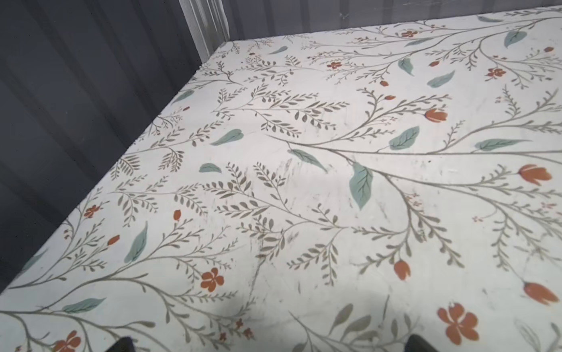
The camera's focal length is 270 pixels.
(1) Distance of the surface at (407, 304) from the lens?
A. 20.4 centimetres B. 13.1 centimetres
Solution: B. 13.1 centimetres
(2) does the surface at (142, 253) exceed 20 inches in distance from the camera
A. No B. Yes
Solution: A. No
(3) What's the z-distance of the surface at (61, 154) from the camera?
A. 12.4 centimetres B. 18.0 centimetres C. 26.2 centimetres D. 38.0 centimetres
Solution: C. 26.2 centimetres
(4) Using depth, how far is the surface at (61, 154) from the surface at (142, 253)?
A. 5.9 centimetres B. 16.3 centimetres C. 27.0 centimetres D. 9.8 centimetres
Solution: B. 16.3 centimetres
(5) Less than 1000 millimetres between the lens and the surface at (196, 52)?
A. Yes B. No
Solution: A. Yes
